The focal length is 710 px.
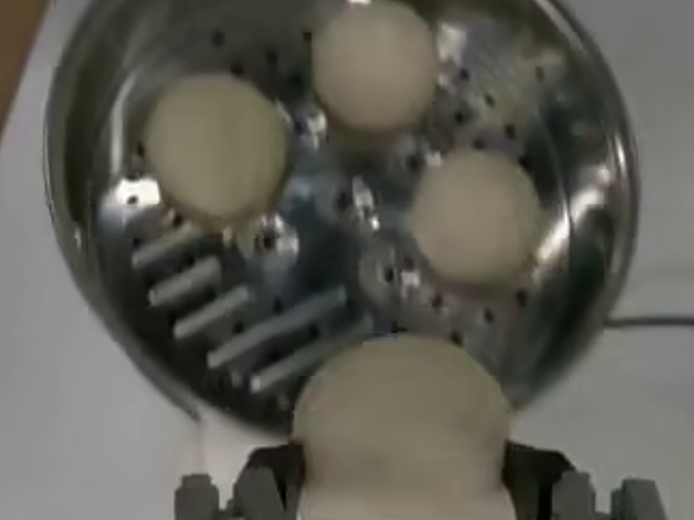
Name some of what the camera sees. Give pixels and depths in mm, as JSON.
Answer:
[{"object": "steamer", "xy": [604, 112], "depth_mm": 373}]

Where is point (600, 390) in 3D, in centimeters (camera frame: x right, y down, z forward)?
(20.3, 10.4, 55.1)

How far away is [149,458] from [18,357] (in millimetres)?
118

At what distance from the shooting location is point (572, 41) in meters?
0.38

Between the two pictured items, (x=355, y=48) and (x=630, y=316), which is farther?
(x=630, y=316)

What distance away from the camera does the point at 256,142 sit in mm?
379

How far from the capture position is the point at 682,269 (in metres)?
0.59

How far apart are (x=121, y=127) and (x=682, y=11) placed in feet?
1.83

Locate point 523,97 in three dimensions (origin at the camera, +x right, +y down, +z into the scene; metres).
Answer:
(0.109, -0.100, 0.437)

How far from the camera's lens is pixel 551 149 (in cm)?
41.2

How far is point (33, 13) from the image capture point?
1.41 metres

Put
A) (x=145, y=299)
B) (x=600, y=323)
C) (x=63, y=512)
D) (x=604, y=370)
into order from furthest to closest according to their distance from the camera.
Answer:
(x=604, y=370)
(x=63, y=512)
(x=145, y=299)
(x=600, y=323)

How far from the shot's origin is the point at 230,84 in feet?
1.27

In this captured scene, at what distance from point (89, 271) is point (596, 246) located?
250 millimetres

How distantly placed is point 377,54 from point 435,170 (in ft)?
0.24

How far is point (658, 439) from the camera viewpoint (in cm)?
54.5

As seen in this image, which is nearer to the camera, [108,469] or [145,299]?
[145,299]

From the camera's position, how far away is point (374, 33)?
1.306 ft
